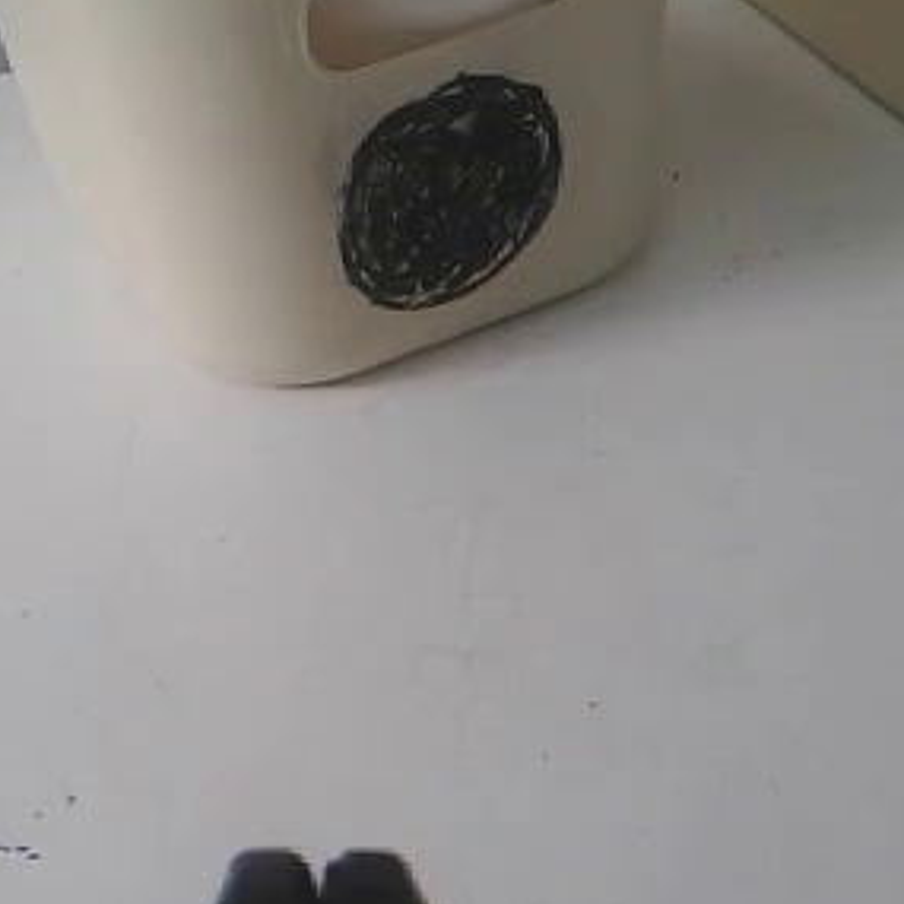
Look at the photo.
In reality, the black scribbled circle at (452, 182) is 6.8 cm wide.
